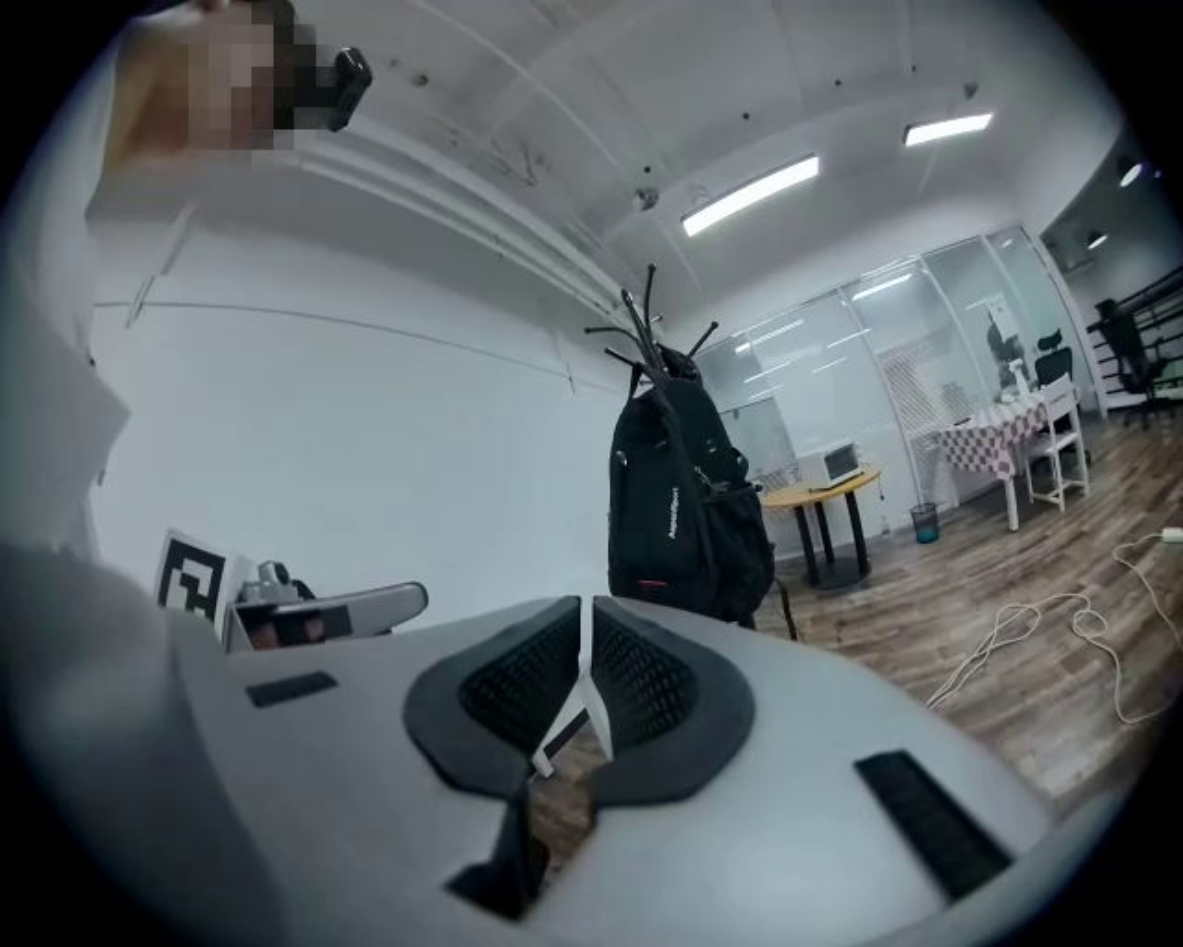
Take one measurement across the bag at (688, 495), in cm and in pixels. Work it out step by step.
True size ≈ 30.9 cm
Edge pixels: (610, 494), (756, 497)
Size in pixels = sqrt((756 - 610)^2 + (497 - 494)^2) = 146 px
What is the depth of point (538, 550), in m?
1.425
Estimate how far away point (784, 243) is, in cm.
217.4
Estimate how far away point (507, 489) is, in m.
1.410
